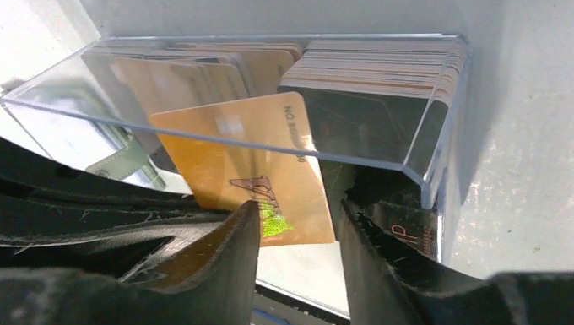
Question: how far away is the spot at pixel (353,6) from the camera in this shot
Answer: About 12 centimetres from the camera.

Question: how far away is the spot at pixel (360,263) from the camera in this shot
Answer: About 9 centimetres from the camera.

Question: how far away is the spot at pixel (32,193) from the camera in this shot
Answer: About 14 centimetres from the camera.

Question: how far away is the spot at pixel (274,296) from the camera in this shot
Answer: About 39 centimetres from the camera.

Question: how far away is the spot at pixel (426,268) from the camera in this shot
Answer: About 8 centimetres from the camera.

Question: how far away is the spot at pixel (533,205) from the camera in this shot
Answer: About 14 centimetres from the camera.

